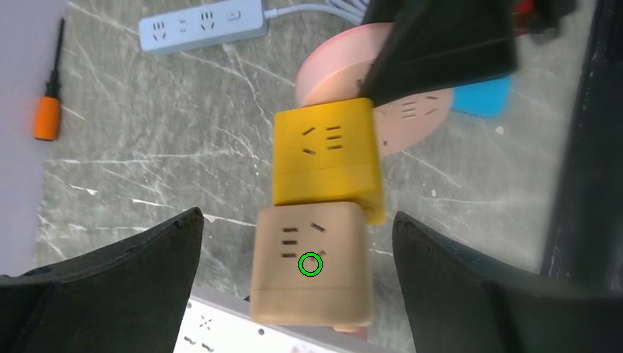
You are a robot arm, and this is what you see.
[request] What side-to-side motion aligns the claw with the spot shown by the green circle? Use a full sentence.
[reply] Centering the tool tip on the spot shown by the green circle calls for a sideways translation of 0.2 inches to the right.
